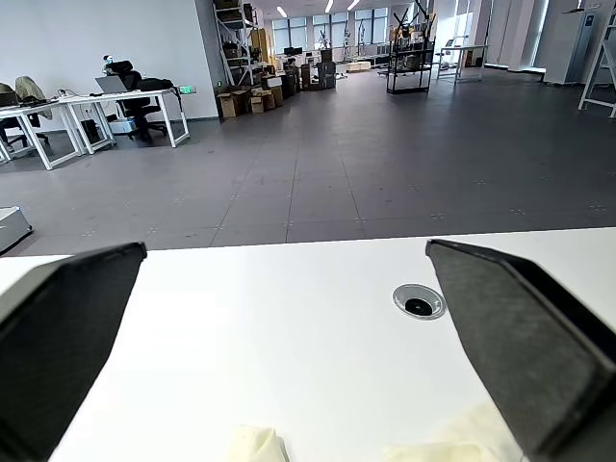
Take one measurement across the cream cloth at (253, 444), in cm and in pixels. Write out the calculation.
Actual span ≈ 4.8 cm
Endpoints: (231, 444), (284, 444)
Apparent span = 284 − 231 = 53 px
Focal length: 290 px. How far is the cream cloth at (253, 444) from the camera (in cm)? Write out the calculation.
Distance = focal length × actual span / apparent span = 290 × 4.8 / 53 = 26.3 cm
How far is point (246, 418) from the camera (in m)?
0.280
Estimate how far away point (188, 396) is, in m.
0.307
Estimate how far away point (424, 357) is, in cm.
31.8
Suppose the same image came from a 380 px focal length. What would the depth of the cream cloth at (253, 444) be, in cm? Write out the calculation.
Distance = focal length × actual span / apparent span = 380 × 4.8 / 53 = 34.4 cm
